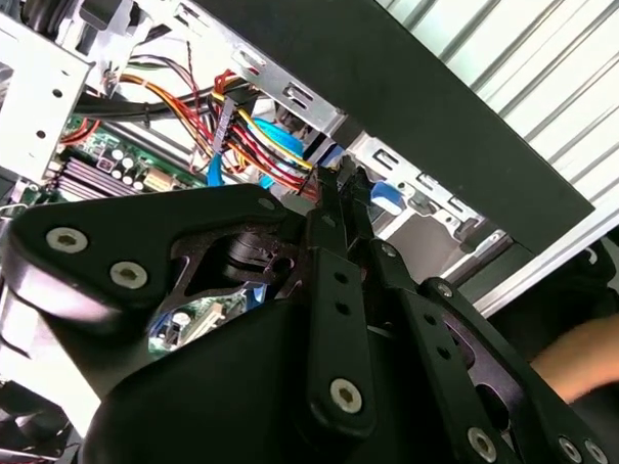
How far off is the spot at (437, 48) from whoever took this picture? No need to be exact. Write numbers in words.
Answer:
Thirty-one centimetres.
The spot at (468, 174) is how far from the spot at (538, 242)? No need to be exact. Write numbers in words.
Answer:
Six centimetres.
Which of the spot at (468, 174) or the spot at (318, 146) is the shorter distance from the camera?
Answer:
The spot at (468, 174).
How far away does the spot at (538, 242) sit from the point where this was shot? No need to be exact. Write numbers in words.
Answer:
Twenty centimetres.
